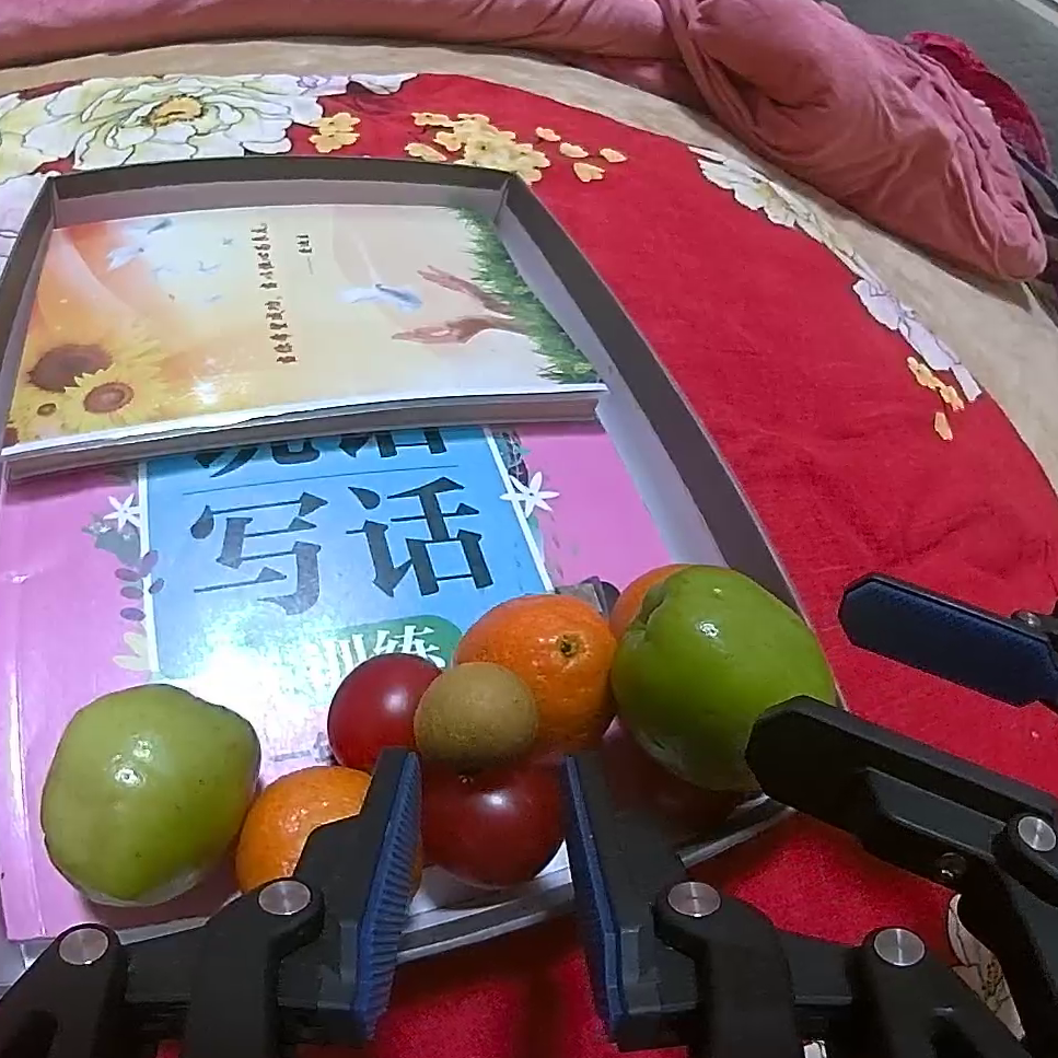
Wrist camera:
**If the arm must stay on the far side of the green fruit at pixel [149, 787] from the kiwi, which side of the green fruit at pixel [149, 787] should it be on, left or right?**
Left.

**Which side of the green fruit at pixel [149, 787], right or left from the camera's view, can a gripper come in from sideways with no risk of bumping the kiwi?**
Left.

